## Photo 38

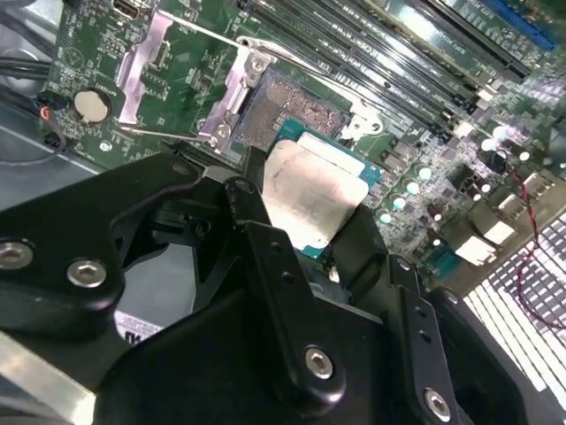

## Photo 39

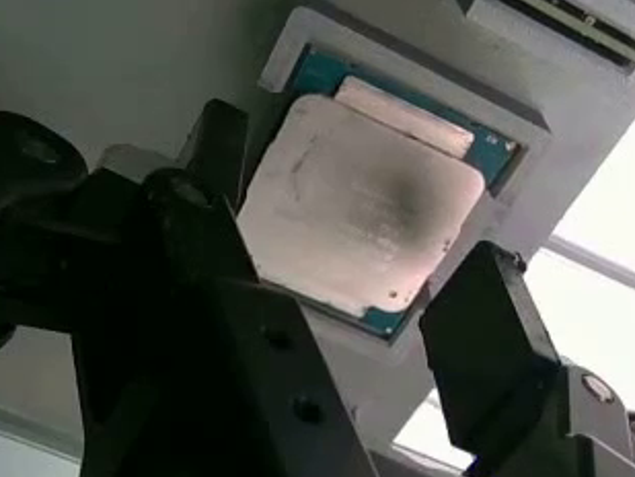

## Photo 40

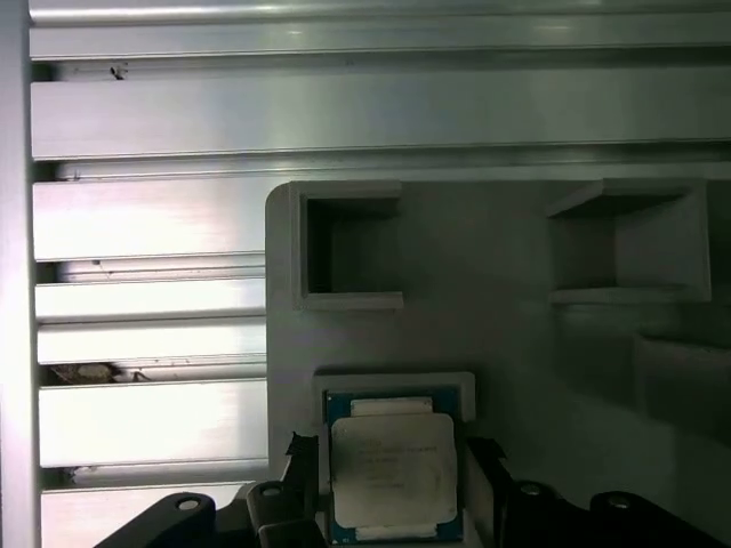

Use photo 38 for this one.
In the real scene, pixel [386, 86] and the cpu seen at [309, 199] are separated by 0.106 meters, point to point.
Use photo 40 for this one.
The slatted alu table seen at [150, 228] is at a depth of 0.175 meters.
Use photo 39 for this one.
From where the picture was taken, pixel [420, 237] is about 0.170 meters away.
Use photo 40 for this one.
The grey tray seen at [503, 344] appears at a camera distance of 0.172 meters.
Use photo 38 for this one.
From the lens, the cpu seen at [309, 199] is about 0.149 meters away.
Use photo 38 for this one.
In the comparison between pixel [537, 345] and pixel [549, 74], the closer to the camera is pixel [549, 74].
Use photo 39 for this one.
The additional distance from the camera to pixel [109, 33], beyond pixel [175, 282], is 0.068 meters.
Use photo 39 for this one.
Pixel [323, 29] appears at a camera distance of 0.153 meters.
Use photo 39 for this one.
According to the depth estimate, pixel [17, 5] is 0.163 meters from the camera.
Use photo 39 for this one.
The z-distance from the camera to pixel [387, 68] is 0.157 meters.
